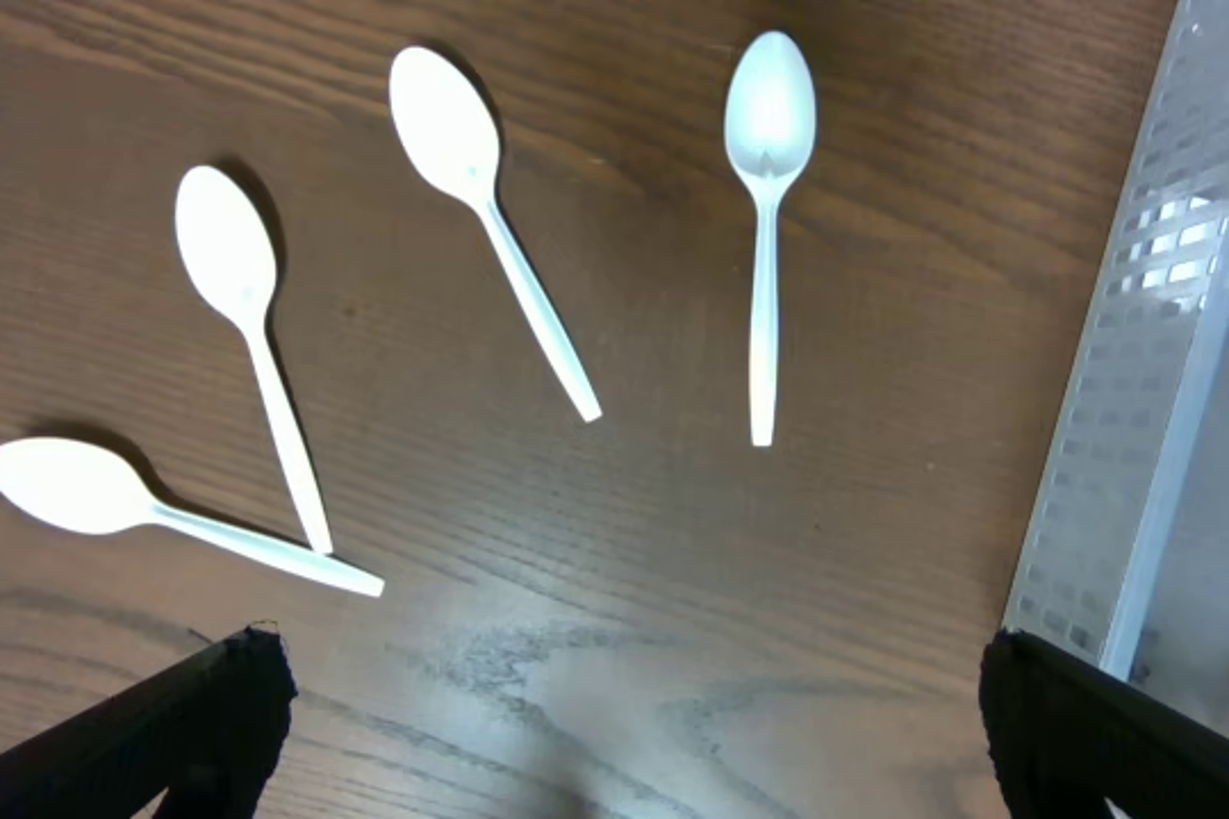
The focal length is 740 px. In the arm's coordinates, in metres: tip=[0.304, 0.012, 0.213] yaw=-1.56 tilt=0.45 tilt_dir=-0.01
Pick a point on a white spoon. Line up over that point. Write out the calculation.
White spoon: pixel (770, 126)
Going straight down, the gripper lands at: (619, 484)
Offset right in the picture ≈ 0.060 m
Offset up in the picture ≈ 0.149 m
Picture right, in the arm's axes = (cos(yaw), sin(yaw)) = (cos(-1.56), sin(-1.56)) = (0.011, -1.000)
Picture up, in the arm's axes = (-sin(yaw), cos(yaw)) = (1.000, 0.011)
Move = offset right · picture right + offset up · picture up = 0.060 · (0.011, -1.000) + 0.149 · (1.000, 0.011) = (0.150, -0.058) m
Target = tip + move = (0.304, 0.012) + (0.150, -0.058) = (0.454, -0.046) m
Length of the move = √(0.150² + (-0.058)²) = 0.161 m
Already lined up (within 0.02 m)? 0.161 ≥ 0.02, so no
